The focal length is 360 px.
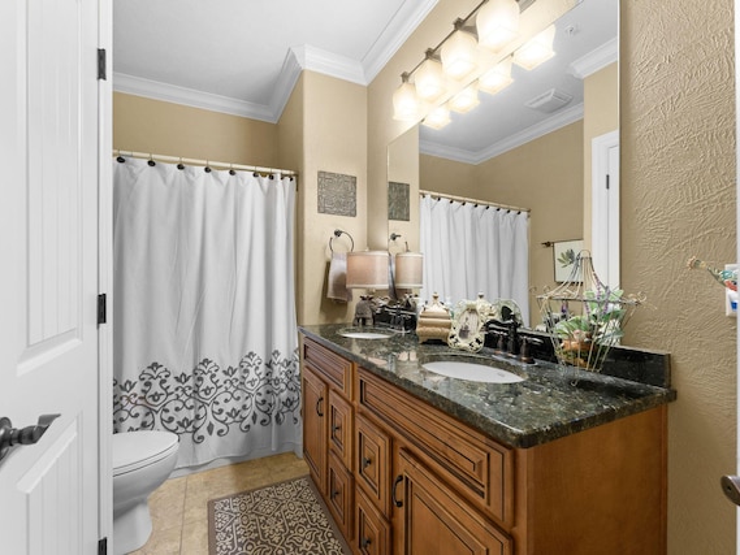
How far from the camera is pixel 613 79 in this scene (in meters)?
1.09

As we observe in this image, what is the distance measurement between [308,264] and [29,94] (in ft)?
5.65

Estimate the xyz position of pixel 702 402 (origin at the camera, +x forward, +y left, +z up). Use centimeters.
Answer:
(88, -82, -31)

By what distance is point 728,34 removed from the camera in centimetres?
83

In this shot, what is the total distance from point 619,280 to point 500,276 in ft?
1.75

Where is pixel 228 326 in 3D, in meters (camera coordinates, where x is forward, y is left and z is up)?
(2.29, 0.92, -0.32)

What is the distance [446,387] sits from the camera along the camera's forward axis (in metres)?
0.95

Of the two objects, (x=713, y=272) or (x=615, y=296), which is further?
(x=615, y=296)

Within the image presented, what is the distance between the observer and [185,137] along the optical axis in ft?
9.06

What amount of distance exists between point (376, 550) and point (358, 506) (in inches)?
7.3

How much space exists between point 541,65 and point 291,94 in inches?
71.7

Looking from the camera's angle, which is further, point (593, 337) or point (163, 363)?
point (163, 363)

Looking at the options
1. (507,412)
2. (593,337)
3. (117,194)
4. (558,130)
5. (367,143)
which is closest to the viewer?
(507,412)

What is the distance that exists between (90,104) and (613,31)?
154 cm

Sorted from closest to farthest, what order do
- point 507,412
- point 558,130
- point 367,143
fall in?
point 507,412 → point 558,130 → point 367,143

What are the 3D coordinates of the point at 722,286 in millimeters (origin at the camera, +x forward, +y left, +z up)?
(856, -838, -22)

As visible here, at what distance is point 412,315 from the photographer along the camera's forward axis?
2021 mm

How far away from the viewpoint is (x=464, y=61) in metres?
1.64

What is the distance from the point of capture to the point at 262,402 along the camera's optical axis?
234 centimetres

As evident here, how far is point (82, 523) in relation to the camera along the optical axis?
3.02 feet

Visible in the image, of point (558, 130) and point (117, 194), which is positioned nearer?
point (558, 130)

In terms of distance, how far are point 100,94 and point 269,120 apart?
7.01 ft

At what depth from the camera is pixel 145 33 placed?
6.97 ft
